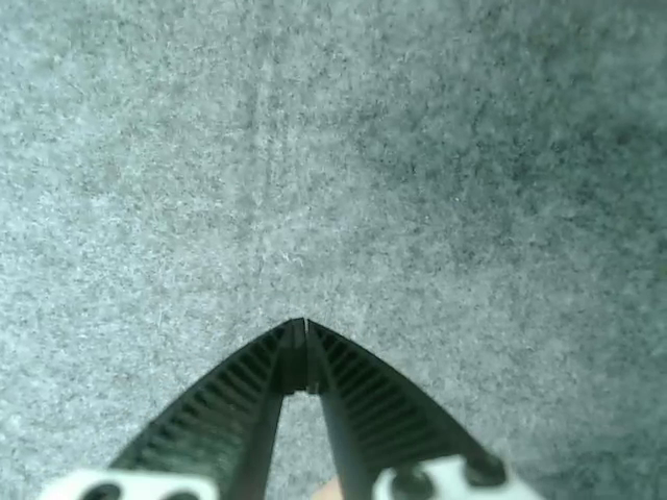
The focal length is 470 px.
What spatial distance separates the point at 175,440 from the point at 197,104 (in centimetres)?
12.8

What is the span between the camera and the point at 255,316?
194mm

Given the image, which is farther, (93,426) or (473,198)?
(93,426)

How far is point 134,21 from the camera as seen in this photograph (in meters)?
0.171

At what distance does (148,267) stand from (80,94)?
7.1 cm

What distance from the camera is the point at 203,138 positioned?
7.03 inches

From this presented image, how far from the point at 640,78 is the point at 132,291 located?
0.206m

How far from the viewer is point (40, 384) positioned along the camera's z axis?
0.212 metres

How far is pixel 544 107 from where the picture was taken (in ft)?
0.545

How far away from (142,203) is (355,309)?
0.095 meters

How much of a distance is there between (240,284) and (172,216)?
1.50 inches

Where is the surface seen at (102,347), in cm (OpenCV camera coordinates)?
(-9.9, 4.2, 20.4)

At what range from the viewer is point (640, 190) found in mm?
170

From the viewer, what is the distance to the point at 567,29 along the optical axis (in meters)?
0.160

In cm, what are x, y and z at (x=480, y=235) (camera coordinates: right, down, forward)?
(5.7, -0.6, 17.9)

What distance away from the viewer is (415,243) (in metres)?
0.181

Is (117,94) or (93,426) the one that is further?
(93,426)

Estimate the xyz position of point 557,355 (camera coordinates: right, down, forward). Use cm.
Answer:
(8.9, 4.1, 18.6)

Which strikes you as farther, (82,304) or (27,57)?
(82,304)

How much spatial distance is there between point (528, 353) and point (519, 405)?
22mm

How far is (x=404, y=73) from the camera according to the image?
167 mm
